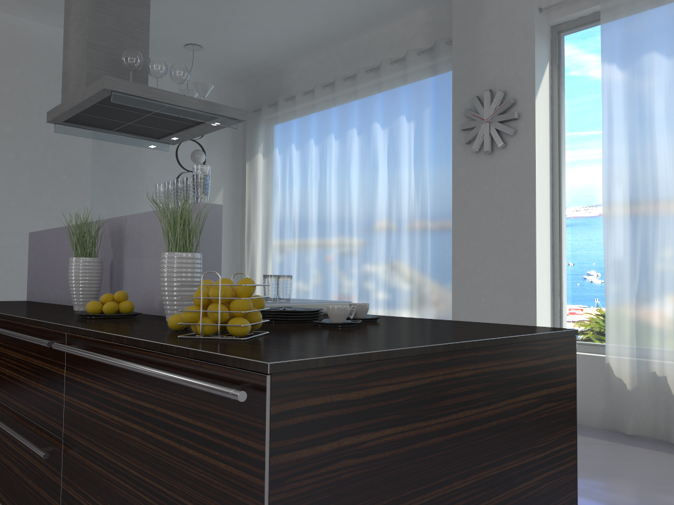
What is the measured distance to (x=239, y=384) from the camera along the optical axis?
1150 mm

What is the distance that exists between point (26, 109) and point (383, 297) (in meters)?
3.50

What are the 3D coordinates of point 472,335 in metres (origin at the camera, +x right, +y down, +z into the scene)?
(0.39, 0.24, 1.67)

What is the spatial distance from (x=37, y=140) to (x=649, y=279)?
16.0 ft

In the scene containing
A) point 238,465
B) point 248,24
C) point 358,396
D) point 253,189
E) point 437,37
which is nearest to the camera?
point 238,465

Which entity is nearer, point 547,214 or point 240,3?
point 547,214

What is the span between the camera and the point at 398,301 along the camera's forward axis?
17.7 ft

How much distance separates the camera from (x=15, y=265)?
4854 millimetres

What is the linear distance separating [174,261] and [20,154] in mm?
3658

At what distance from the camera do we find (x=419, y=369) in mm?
1388

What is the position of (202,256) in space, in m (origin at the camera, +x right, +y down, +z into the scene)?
(-0.51, 0.01, 2.22)

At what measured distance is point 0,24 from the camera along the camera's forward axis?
190 inches

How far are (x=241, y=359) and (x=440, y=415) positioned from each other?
1.84 feet

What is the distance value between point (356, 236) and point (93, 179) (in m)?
2.86

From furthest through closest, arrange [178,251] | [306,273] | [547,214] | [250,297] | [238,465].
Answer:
1. [306,273]
2. [547,214]
3. [178,251]
4. [250,297]
5. [238,465]

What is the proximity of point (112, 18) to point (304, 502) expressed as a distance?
10.7 feet

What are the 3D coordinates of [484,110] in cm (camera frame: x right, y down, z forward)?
(116, -112, 460)

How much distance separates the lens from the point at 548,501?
1793 mm

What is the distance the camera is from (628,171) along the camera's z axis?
12.7 ft

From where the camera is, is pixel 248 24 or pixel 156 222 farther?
pixel 248 24

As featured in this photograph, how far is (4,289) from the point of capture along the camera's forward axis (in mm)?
4797

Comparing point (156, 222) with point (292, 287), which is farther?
point (292, 287)

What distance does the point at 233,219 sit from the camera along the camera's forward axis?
734cm
